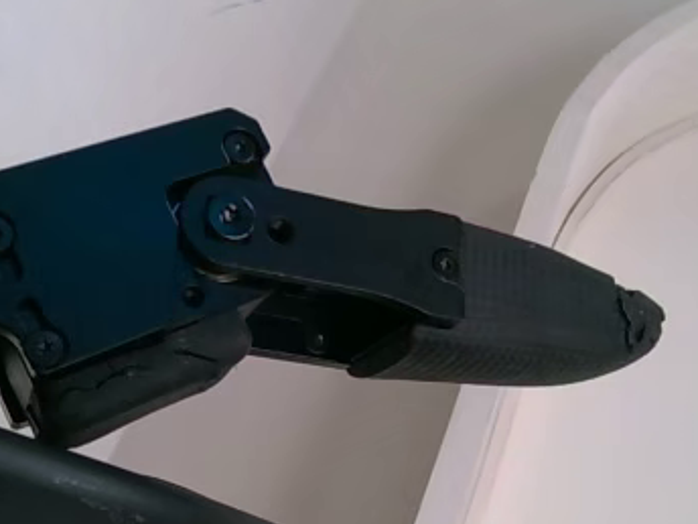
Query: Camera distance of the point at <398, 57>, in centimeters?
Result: 105.6
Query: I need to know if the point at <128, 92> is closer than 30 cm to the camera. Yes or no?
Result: no
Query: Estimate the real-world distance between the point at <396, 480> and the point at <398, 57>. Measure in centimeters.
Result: 55.1
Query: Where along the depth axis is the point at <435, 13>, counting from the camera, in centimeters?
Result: 108.8
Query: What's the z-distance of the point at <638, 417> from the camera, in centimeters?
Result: 75.1
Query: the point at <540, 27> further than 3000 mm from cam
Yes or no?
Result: no
